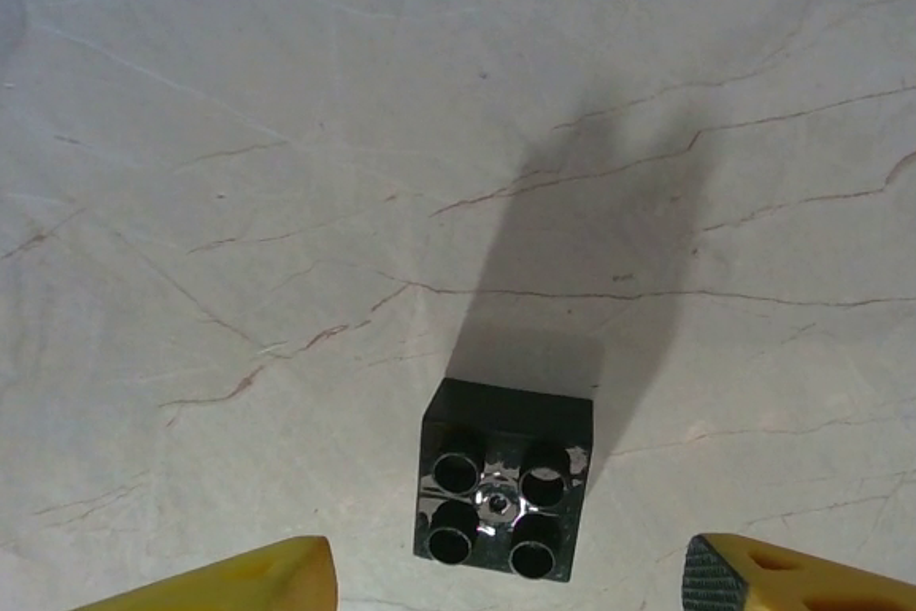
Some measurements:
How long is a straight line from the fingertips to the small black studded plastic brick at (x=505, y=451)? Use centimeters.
2.5
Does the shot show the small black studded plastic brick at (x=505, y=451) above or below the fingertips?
above
